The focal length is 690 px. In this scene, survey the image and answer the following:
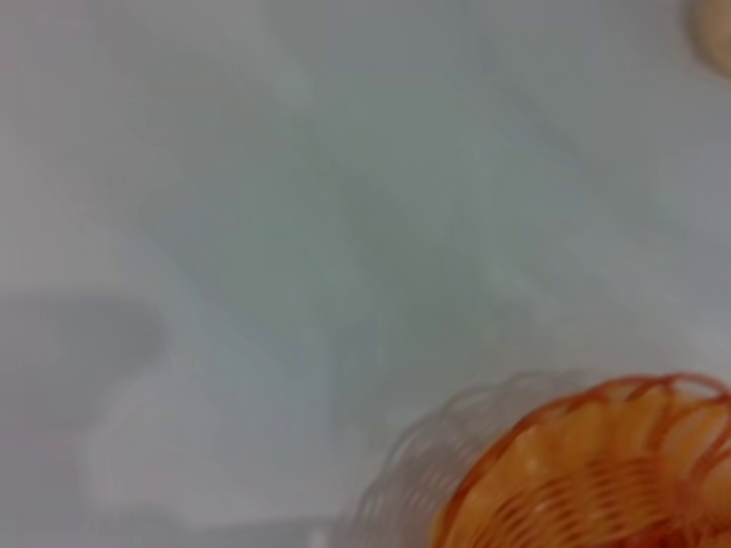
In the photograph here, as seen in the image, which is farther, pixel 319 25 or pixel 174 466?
pixel 319 25

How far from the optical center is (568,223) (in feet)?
1.147

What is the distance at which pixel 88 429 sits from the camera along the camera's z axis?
0.256m

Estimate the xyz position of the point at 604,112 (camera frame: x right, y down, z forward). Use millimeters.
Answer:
(132, -88, 376)

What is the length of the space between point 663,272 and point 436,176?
0.422 feet

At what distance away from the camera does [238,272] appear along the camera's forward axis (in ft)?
0.947

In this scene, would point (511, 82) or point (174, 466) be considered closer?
point (174, 466)

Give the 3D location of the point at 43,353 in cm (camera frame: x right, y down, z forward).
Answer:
(-11.5, 2.8, 25.7)

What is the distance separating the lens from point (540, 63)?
0.369 meters

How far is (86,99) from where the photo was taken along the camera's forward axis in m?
0.286

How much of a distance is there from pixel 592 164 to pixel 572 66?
55mm

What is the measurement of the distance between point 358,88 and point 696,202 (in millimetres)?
194

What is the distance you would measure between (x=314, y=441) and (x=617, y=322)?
16.2 cm

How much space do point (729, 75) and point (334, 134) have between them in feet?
0.816

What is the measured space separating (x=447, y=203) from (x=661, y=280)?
0.395 feet

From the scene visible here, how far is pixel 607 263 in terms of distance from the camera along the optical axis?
0.350m

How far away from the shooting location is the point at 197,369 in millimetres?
273

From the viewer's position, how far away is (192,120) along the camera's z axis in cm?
29.8

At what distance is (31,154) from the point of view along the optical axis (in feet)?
0.896

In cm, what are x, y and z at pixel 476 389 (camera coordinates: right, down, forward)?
(5.3, 5.0, 30.8)
